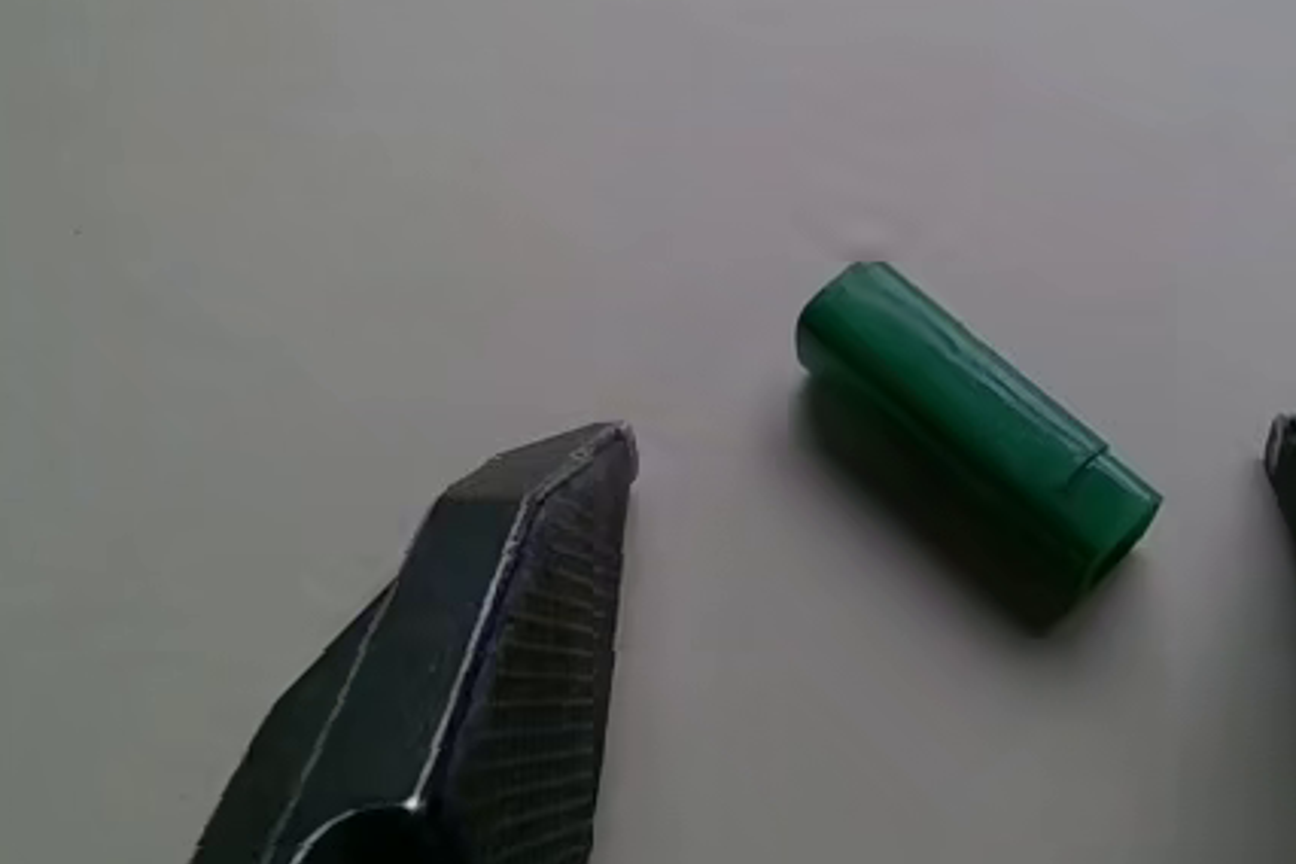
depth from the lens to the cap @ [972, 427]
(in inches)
Roughly 3.7 in from the viewpoint.
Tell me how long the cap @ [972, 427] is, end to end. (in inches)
Maybe 1.3 in.
